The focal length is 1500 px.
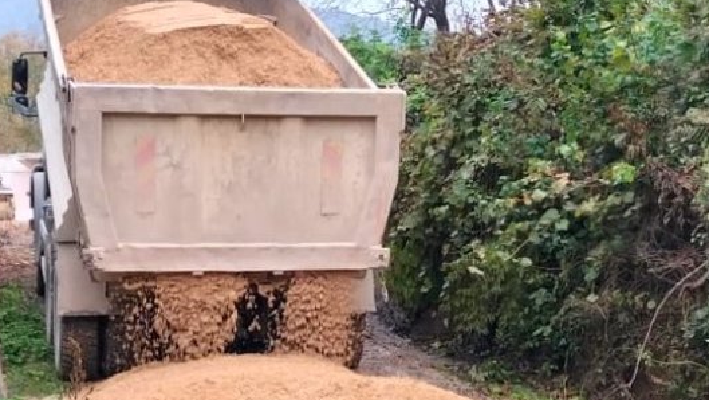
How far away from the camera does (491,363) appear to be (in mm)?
11492

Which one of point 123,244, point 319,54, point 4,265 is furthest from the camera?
point 4,265

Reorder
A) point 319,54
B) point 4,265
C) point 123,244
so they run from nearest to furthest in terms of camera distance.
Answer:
point 123,244, point 319,54, point 4,265

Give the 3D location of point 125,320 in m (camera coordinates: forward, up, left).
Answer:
(9.55, -0.75, 1.42)

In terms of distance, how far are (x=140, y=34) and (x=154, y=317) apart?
2.09 metres

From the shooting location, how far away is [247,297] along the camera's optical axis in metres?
9.68

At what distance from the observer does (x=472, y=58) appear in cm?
1300

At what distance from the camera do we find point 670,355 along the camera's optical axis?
9495 mm

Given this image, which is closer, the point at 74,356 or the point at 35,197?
the point at 74,356

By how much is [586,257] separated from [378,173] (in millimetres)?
1875

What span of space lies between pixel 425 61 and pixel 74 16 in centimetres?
361

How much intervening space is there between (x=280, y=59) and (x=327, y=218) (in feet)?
4.41

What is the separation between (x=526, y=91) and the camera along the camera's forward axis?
38.6 ft

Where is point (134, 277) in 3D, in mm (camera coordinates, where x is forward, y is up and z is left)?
(9417, -478, 1342)

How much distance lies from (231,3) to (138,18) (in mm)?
1469

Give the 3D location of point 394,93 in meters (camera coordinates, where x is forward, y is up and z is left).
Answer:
(9.63, 0.68, -0.26)

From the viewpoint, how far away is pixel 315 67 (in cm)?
1044

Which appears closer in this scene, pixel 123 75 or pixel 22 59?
pixel 123 75

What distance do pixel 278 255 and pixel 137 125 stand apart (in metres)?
1.18

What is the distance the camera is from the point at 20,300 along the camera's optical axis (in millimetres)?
12763

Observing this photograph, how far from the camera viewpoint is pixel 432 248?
13.0 metres

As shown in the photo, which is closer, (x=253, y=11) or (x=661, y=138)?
(x=661, y=138)

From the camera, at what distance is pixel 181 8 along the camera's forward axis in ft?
36.4
